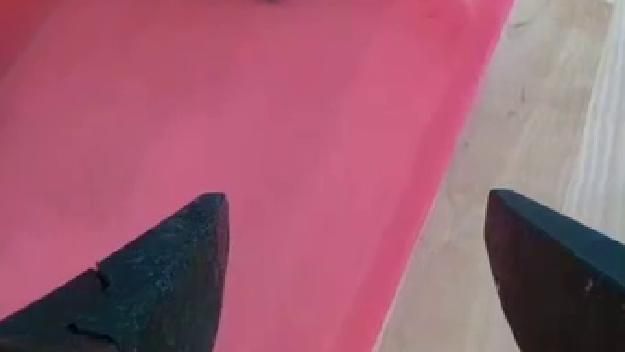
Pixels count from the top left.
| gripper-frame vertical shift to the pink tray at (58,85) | 0.8 inches down |
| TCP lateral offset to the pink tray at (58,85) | 4.4 inches left |
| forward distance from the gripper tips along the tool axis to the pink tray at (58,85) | 5.5 inches |
